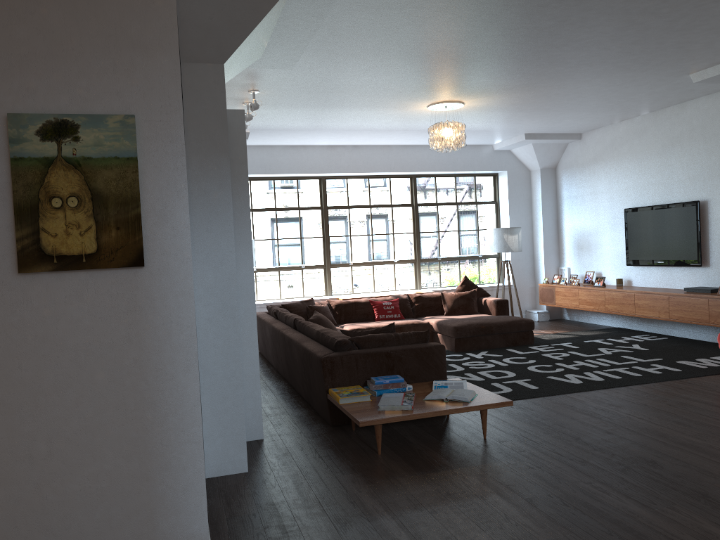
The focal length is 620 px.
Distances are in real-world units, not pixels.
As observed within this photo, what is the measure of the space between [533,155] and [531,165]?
318mm

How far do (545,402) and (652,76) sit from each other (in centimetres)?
369

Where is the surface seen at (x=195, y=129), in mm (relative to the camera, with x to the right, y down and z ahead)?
(-998, -853, 3791)

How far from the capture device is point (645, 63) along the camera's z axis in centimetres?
597

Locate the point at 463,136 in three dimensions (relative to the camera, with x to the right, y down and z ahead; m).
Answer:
(1.20, -1.55, 7.24)

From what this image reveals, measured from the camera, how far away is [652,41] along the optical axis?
17.3 ft

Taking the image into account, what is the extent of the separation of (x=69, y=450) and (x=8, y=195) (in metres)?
1.01

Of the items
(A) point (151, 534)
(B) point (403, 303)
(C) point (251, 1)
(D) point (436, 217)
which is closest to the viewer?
(A) point (151, 534)

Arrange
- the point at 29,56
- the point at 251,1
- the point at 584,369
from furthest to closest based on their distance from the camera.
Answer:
the point at 584,369 > the point at 251,1 > the point at 29,56

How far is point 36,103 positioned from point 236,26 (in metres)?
1.60

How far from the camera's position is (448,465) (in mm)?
3857

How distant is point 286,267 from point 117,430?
24.3ft

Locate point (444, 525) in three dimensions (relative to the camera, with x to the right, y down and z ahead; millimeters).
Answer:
(412, 1241, 3029)

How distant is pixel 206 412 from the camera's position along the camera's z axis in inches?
151

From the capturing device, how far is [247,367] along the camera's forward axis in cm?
455

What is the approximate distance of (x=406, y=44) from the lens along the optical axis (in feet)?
16.5

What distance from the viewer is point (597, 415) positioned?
4766mm

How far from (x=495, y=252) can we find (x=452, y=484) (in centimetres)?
682

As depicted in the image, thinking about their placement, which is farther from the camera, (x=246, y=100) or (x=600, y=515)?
(x=246, y=100)

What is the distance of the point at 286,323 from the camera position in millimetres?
7171

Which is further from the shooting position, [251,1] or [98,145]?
[251,1]

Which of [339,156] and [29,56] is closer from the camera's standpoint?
[29,56]

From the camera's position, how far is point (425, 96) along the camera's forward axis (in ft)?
22.4
